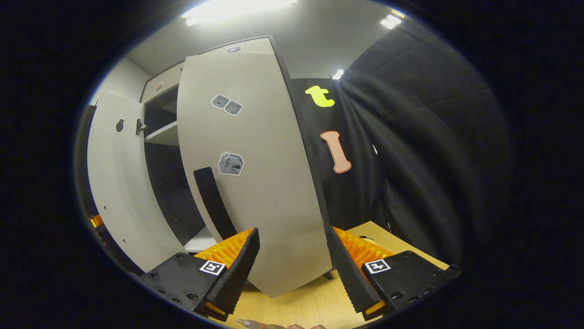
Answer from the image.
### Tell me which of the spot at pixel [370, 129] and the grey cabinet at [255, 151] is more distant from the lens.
the spot at pixel [370, 129]

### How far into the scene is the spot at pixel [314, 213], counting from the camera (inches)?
13.7 inches

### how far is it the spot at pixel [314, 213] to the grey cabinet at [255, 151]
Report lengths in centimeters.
22.1 centimeters

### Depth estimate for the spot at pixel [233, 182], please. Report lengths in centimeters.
28.4 centimeters

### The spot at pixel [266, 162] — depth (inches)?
12.0 inches

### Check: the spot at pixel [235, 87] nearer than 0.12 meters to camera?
no

